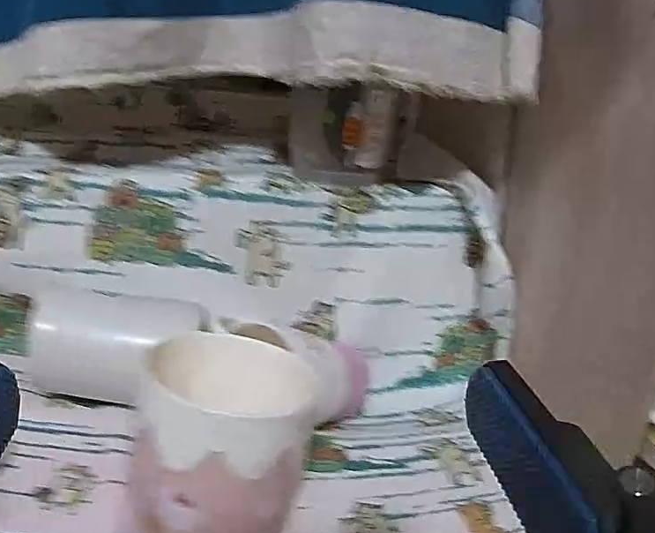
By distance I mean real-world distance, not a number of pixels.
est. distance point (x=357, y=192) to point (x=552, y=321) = 18.6cm
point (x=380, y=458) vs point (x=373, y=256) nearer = Point (x=380, y=458)
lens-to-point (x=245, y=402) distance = 27.0cm
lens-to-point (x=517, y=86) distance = 37.4cm
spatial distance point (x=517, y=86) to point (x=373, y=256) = 17.7cm
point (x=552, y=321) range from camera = 39.3cm
